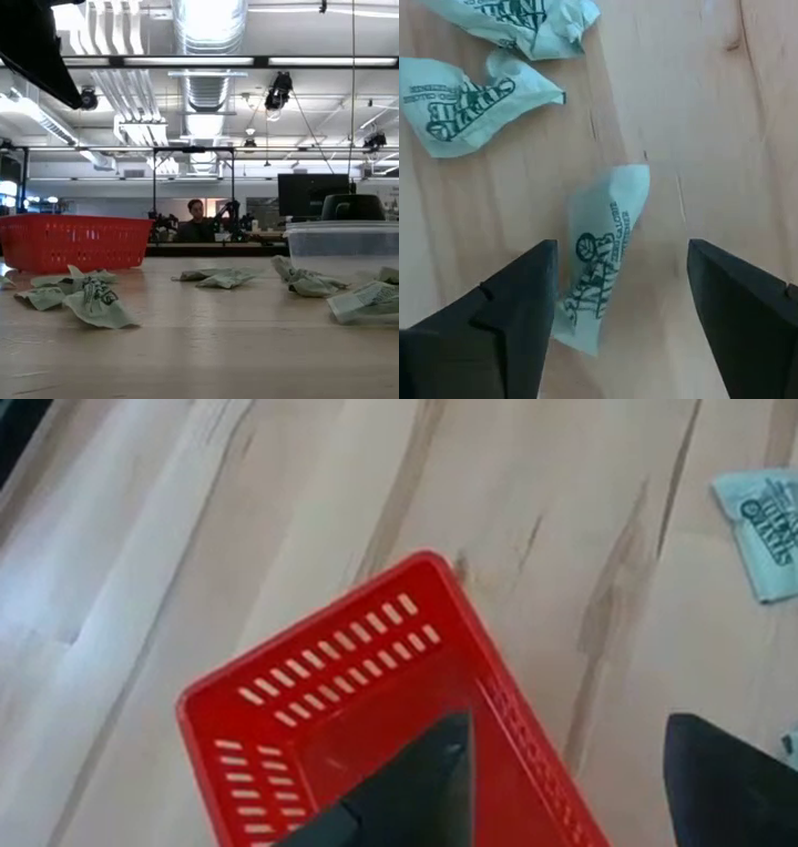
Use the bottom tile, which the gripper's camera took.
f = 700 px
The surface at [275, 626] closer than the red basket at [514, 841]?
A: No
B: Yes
A: No
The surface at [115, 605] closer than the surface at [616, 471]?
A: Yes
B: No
B: No
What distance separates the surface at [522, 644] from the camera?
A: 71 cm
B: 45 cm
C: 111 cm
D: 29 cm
D: 29 cm
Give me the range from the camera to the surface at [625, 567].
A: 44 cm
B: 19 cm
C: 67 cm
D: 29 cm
D: 29 cm
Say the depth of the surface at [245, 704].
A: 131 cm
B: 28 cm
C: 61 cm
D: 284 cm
B: 28 cm
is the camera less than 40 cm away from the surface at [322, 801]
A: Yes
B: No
A: Yes
